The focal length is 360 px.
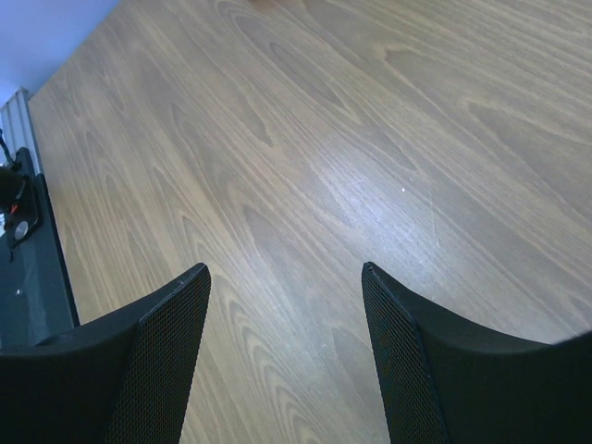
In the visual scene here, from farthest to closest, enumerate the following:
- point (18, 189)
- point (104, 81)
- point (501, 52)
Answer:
1. point (104, 81)
2. point (18, 189)
3. point (501, 52)

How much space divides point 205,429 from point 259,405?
0.192ft

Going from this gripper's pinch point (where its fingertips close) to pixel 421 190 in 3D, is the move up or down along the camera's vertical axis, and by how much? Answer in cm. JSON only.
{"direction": "up", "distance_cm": 4.8}

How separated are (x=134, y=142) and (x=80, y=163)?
0.115 meters

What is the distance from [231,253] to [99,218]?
23.5 centimetres

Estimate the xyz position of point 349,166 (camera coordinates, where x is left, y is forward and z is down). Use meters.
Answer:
(-0.048, 0.342, -0.053)

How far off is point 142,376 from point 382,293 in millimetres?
72

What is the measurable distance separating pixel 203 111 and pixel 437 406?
1.492 ft

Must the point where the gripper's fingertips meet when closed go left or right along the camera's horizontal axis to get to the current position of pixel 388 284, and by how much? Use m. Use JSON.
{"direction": "right", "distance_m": 0.035}

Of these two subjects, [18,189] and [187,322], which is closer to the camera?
[187,322]

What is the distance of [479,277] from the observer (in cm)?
26.4

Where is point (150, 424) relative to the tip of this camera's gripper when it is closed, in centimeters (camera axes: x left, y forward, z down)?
(3.1, -5.9, 3.1)

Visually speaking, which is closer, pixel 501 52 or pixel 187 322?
pixel 187 322

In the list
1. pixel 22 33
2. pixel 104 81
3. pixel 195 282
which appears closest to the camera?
pixel 195 282

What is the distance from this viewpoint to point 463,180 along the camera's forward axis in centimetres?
29.1

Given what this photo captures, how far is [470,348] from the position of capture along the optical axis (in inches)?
2.48

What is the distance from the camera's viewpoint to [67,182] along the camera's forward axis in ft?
1.803

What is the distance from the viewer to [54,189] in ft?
1.841

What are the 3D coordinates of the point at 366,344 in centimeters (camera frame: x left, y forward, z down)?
(-5.3, 28.3, 9.4)

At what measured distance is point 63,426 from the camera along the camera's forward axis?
0.203 ft

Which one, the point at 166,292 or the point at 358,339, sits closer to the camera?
the point at 166,292

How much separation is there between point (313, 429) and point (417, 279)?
14.2 centimetres

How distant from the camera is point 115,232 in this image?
0.460m

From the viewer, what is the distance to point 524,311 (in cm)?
24.5

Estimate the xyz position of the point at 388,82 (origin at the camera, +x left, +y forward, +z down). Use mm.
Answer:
(-87, 353, -138)

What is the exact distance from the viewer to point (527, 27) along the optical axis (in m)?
0.309

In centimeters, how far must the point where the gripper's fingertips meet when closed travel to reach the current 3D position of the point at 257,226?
21.9
